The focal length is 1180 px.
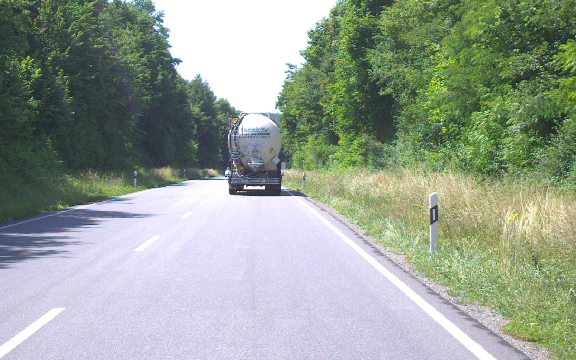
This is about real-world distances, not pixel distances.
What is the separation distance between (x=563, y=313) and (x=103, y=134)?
66629 mm

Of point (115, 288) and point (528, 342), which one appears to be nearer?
point (528, 342)

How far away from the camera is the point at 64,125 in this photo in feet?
216

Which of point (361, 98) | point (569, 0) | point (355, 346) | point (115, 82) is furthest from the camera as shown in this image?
point (115, 82)

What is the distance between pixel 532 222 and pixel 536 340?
6.85 m

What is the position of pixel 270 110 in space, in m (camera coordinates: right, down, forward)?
(-0.80, -3.19, 54.62)

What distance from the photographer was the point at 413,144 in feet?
181

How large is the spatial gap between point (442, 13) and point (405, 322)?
39.1m

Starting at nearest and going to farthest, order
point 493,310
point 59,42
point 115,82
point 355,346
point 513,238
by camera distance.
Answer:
point 355,346
point 493,310
point 513,238
point 59,42
point 115,82

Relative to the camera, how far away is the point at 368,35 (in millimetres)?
61144

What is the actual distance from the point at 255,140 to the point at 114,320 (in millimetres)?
42692

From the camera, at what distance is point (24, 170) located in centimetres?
5307

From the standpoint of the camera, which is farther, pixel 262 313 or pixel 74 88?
pixel 74 88

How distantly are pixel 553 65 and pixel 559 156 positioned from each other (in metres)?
3.34

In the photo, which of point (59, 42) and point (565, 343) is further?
point (59, 42)

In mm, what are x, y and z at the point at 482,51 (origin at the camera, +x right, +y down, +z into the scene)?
(5709, -3735, 34746)

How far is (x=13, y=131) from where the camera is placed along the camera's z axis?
48.7m

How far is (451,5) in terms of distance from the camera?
1835 inches

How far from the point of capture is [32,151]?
56.2 m

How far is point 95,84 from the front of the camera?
245 feet

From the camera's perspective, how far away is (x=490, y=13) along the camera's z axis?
3564cm

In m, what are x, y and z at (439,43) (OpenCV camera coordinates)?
(5.75, -5.13, 44.89)

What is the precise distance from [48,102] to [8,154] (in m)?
13.3
